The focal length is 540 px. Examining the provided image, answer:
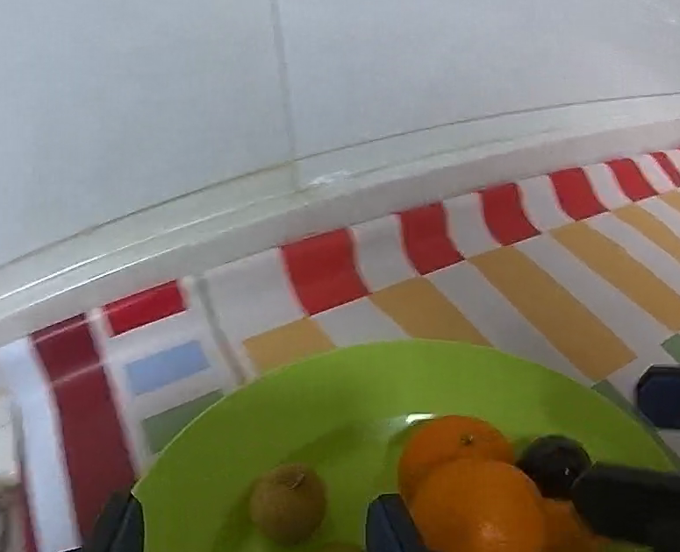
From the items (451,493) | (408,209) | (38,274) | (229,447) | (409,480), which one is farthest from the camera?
(408,209)

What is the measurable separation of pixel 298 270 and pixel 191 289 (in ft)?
0.190

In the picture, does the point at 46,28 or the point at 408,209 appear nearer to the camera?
the point at 46,28

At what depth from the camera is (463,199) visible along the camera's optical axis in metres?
0.335

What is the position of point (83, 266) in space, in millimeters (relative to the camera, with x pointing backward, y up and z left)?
(-245, 8, 125)

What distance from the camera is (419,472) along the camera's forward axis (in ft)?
0.549

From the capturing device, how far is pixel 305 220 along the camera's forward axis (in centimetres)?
29.1

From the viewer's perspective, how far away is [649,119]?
1.368 feet

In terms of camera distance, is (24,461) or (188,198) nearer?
(24,461)

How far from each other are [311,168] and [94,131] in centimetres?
11.8

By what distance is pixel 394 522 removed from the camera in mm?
102

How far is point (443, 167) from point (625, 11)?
0.749 ft

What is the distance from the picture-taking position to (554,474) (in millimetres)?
169

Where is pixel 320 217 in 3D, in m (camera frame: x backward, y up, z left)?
(-0.294, 0.032, 0.010)

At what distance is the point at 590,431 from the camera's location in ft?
0.643

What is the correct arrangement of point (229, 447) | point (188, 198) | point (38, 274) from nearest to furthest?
point (229, 447) → point (38, 274) → point (188, 198)

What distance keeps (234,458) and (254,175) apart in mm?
150

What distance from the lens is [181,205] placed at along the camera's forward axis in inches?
10.41

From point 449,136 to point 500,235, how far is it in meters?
0.070

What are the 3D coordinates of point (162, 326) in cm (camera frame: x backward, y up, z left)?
(-26.2, -2.4, 8.9)

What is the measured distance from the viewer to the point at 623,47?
372 mm

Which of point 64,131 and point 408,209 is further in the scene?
point 408,209

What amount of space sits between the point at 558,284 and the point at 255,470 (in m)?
0.206
